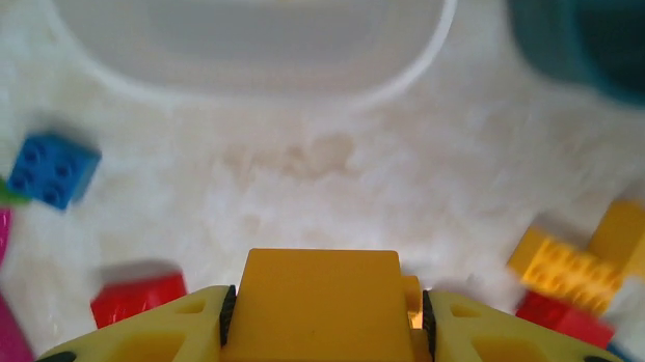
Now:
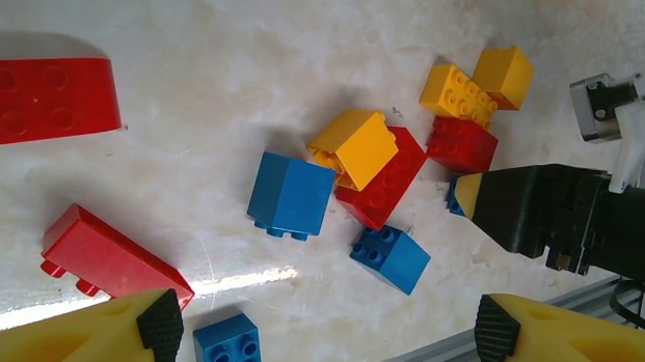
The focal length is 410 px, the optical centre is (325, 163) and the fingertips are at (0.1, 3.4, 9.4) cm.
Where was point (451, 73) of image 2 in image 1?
[544, 247]
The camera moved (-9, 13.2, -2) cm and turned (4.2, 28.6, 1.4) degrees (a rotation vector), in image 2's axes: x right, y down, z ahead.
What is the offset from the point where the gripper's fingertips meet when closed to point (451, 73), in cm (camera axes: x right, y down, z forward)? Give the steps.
In image 1: (544, 247)
Lens distortion: small
Corrected for the turn = (544, 247) rotated by (-4.2, -28.6, -1.4) degrees = (325, 265)
Parallax in y = 265 - 73 = 192 px
Pixels from centre = 265 - 163 = 102 px
Depth = (focal length * move down - pixels from centre * move ahead) / parallax = (410 * 13.2 - 102 * (-2)) / 192 = (5412 - (-204)) / 192 = 5616 / 192 = 29.2 cm
Right of the camera = (x - centre x) * depth / focal length = (451 - 325) * 29.2 / 410 = 9.0 cm
Down from the camera = (y - centre y) * depth / focal length = (73 - 163) * 29.2 / 410 = -6.4 cm
From the fingertips = (right, down, depth) - fingertips = (9.0, -6.4, 29.2) - (0.1, 3.4, 9.4) = (8.9, -9.8, 19.8) cm
Between the fingers? no
